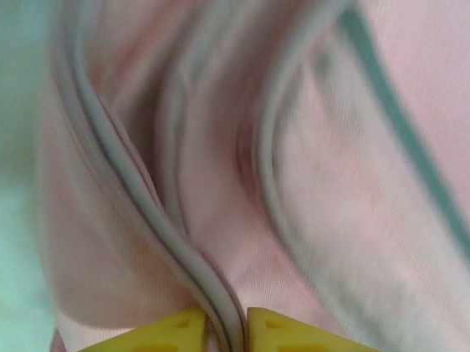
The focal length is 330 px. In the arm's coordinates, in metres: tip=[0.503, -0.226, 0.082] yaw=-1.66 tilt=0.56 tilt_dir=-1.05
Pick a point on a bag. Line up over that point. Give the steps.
Bag: pixel (285, 156)
Where the gripper would land: (228, 323)
Gap right in the image ≈ 0.044 m
Gap up in the image ≈ 0.046 m
Image right, in the arm's axes = (cos(yaw), sin(yaw)) = (cos(-1.66), sin(-1.66)) = (-0.089, -0.996)
Image up, in the arm's axes = (-sin(yaw), cos(yaw)) = (0.996, -0.089)
Move = gap right · image right + gap up · image up = 0.044 · (-0.089, -0.996) + 0.046 · (0.996, -0.089) = (0.042, -0.048) m
Goal = tip + move = (0.503, -0.226) + (0.042, -0.048) = (0.545, -0.274) m
Length of the move = √(0.042² + (-0.048)²) = 0.064 m
Already lined up (within 0.02 m)? 0.064 ≥ 0.02, so no
